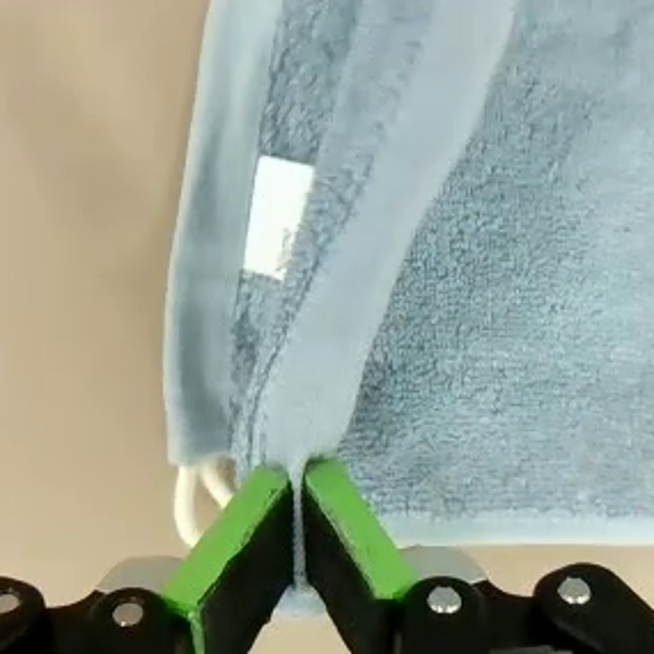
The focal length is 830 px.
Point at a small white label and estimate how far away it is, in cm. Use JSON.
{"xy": [271, 221], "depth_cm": 21.3}
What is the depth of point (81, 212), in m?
0.218
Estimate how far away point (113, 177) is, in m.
0.216
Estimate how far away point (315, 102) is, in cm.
20.6
